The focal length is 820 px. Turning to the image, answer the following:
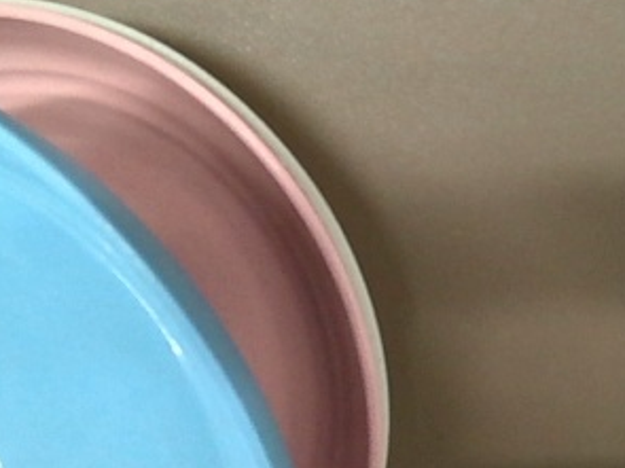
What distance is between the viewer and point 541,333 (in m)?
0.210

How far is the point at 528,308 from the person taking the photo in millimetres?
210

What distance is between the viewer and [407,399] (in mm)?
224

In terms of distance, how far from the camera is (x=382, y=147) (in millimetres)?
214

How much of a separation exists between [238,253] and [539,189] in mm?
78

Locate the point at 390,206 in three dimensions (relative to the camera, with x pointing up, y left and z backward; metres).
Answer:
(0.007, -0.021, -0.216)

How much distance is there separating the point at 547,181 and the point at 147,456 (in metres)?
0.116

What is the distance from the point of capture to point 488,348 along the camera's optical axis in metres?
0.215

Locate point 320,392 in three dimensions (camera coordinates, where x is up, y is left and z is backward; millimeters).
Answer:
(-42, -2, -212)

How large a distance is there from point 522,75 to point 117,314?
111 millimetres

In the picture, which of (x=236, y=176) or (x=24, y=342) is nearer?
(x=24, y=342)

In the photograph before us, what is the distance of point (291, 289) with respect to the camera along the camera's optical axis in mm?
212

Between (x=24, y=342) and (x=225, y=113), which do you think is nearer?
(x=24, y=342)

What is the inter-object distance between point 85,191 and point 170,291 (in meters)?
0.022

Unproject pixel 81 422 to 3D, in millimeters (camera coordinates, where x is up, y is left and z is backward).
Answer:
(-42, 52, -184)

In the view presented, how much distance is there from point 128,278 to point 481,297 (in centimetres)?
10.7

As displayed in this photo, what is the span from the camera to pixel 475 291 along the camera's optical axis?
0.700 ft

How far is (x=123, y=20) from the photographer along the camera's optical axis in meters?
0.227

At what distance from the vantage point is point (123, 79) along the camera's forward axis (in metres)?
0.214

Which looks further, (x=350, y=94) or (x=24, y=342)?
(x=350, y=94)

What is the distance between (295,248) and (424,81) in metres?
0.053
